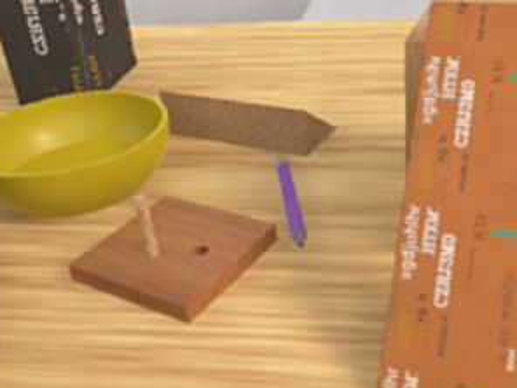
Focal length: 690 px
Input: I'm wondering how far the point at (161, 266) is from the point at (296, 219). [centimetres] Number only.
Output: 7.2
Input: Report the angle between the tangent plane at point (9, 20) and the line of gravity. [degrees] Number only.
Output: 0
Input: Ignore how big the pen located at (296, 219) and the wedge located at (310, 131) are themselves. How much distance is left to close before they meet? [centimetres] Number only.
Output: 1.5
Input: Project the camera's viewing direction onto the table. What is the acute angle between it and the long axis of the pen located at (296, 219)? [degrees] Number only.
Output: 1
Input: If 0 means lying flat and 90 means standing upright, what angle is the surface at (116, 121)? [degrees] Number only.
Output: 65
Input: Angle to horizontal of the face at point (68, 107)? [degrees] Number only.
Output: 82
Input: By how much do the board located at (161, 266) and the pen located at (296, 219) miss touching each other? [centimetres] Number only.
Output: 0.7
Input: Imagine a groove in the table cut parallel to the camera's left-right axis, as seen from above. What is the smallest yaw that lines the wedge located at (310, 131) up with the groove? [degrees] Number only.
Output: 30
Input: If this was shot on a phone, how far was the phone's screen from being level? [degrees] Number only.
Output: 60
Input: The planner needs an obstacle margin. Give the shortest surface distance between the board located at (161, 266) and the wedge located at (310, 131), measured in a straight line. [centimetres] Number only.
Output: 8.2
